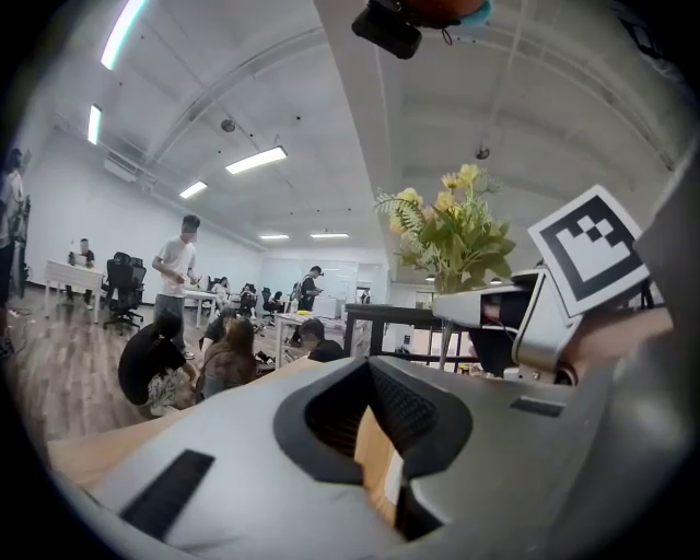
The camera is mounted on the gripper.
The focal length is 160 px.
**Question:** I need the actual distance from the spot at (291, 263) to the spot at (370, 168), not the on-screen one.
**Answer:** 459 centimeters

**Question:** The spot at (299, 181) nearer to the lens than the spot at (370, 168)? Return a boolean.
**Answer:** False

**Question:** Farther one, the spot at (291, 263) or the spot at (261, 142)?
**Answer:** the spot at (291, 263)

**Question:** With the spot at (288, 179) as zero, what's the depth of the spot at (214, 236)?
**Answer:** That's about 80 centimeters.

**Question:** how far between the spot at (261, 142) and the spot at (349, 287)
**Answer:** That's roughly 412 centimeters.

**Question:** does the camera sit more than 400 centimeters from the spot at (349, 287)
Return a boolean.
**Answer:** True

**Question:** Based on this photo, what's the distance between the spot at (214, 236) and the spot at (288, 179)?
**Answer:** My estimate is 306 centimeters.

